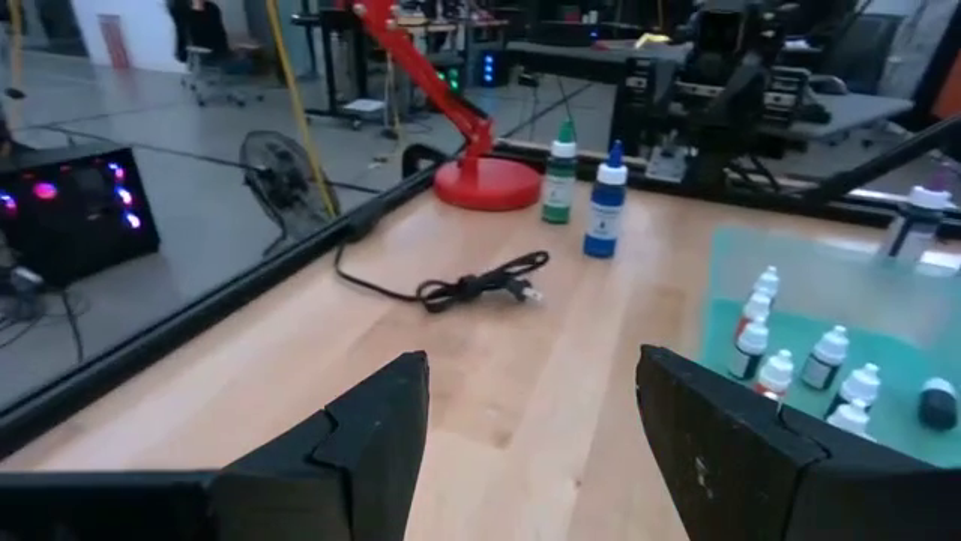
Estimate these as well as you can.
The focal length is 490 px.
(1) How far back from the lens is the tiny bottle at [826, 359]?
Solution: The camera is separated from the tiny bottle at [826, 359] by 34.4 centimeters.
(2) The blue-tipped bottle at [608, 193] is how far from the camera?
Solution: The blue-tipped bottle at [608, 193] is at a depth of 50.0 centimeters.
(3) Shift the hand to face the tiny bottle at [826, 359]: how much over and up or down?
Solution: To aim the arm at the tiny bottle at [826, 359], jog it 23.3 centimeters right and 11.9 centimeters down.
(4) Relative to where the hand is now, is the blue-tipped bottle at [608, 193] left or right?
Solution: From the hand's current position, the blue-tipped bottle at [608, 193] is to the right.
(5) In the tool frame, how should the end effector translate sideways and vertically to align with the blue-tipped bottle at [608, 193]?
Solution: The alignment correction needed for the blue-tipped bottle at [608, 193] in the gripper's frame is 11.6 centimeters right and 3.6 centimeters down.
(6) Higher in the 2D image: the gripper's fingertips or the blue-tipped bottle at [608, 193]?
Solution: In the 2D image, the blue-tipped bottle at [608, 193] appears higher than the gripper's fingertips.
